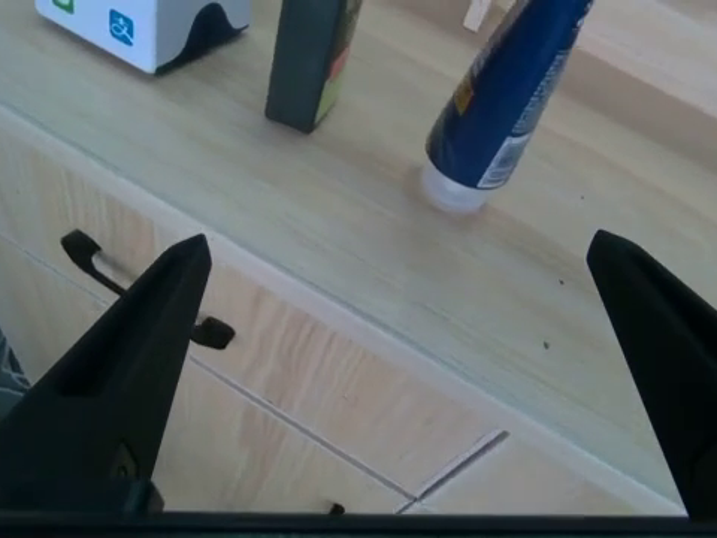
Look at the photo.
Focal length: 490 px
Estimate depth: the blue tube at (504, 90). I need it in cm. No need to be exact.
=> 24
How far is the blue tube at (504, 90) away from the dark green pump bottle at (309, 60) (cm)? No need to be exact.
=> 12
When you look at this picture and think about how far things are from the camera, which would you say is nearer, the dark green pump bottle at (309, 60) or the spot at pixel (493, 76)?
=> spot at pixel (493, 76)
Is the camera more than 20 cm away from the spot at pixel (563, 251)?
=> yes
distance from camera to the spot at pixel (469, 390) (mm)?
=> 251
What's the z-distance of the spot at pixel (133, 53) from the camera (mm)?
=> 314
